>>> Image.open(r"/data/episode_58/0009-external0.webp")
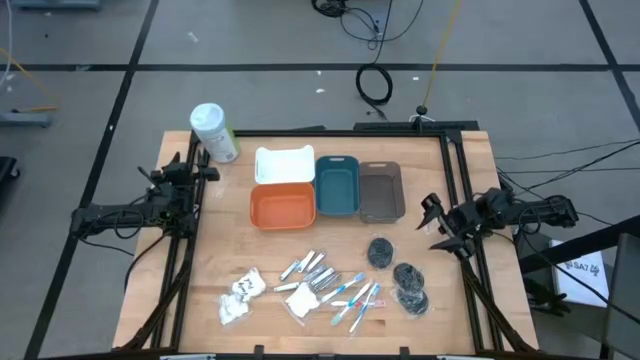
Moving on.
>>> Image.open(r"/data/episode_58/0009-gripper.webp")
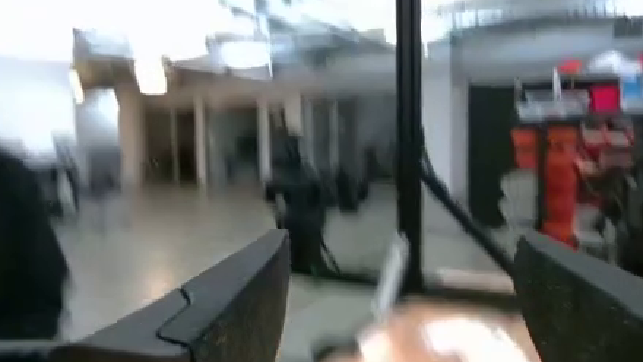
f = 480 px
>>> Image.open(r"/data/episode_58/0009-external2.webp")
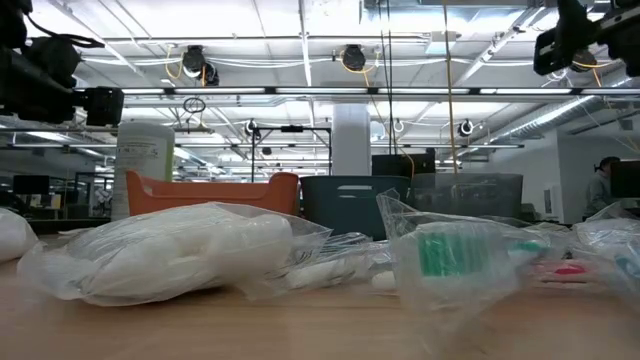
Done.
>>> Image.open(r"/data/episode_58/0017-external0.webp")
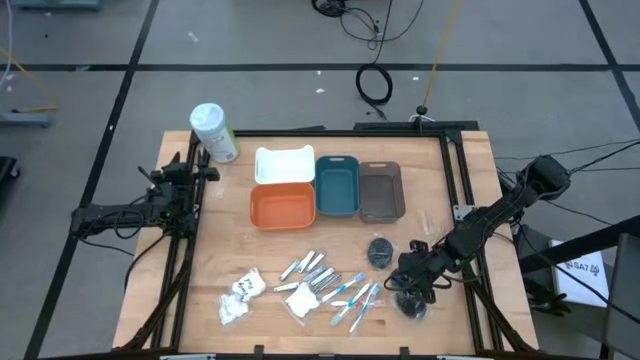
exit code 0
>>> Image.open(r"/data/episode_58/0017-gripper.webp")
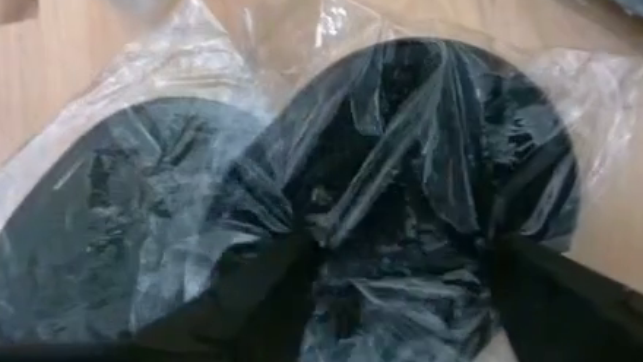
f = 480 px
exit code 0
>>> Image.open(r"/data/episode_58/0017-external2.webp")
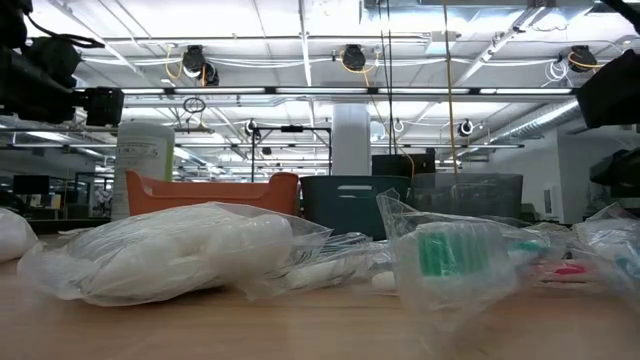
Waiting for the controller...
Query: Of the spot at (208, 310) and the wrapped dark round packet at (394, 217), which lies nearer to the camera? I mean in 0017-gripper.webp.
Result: Looks like the spot at (208, 310).
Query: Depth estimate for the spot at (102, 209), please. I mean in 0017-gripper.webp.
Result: 0.4 feet, roughly.
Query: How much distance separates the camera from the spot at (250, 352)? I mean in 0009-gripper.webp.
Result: 0.3 feet.
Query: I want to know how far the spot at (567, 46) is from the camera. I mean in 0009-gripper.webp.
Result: 13.3 feet.
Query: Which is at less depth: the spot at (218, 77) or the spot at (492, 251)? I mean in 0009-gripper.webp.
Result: Looks like the spot at (492, 251).
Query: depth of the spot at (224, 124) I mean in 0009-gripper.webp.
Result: That's 16.3 feet.
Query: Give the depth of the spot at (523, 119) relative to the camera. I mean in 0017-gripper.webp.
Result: About 0.3 feet.
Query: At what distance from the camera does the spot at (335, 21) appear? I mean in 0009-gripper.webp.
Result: Around 15.2 feet.
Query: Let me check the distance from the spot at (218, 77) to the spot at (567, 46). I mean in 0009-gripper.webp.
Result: Somewhere around 11.1 feet.
